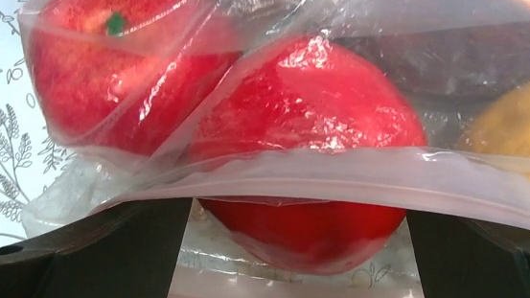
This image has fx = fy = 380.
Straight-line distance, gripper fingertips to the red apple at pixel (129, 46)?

7.7cm.

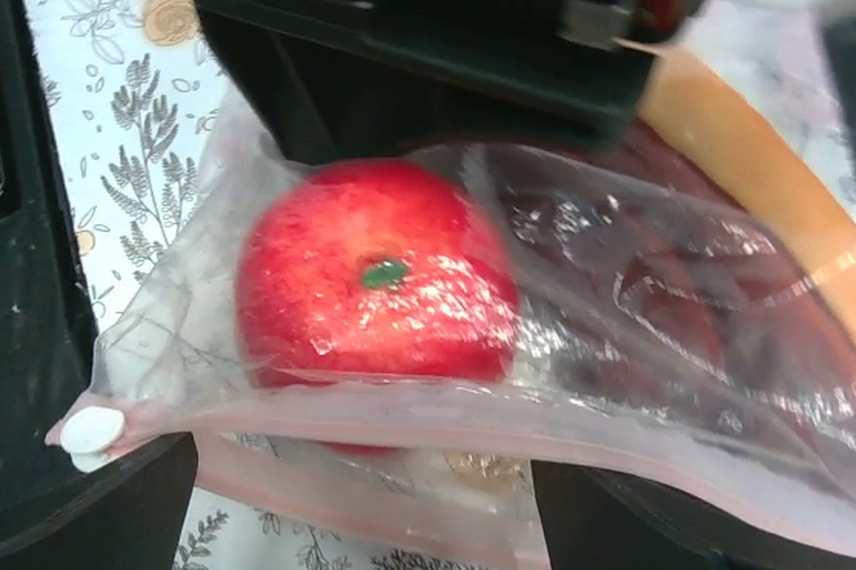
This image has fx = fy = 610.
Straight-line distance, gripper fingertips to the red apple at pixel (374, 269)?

4.3cm.

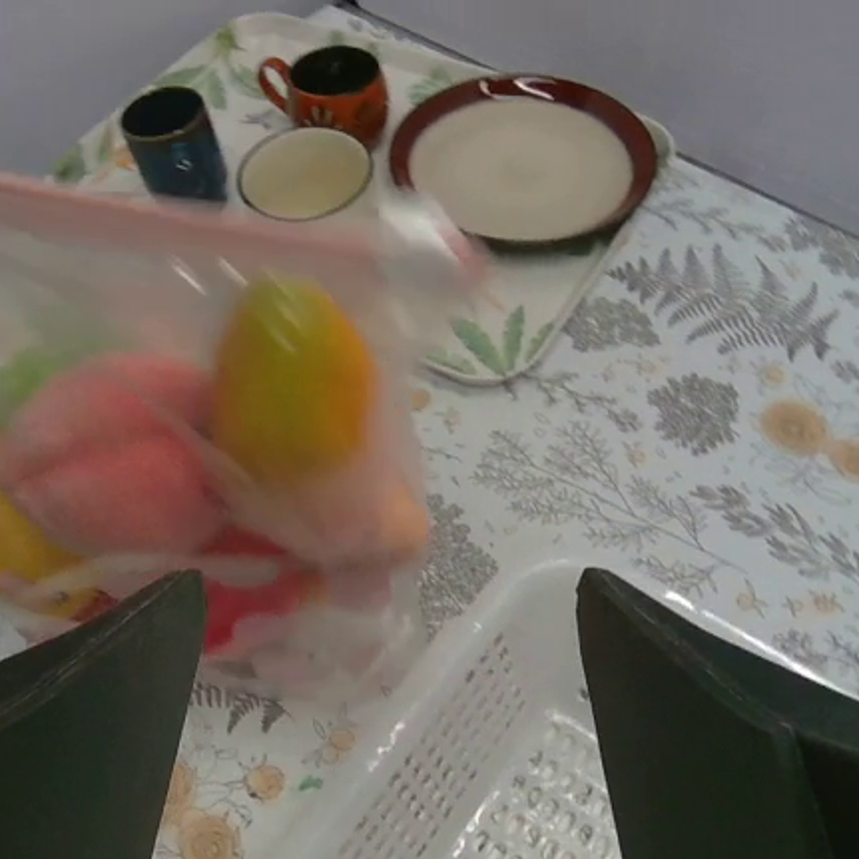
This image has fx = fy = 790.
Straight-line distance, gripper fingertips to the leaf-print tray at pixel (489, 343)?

40.5cm.

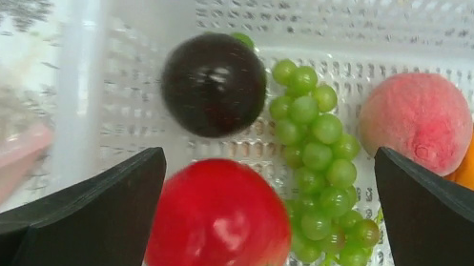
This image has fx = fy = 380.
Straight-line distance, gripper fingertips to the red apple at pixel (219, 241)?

6.2cm.

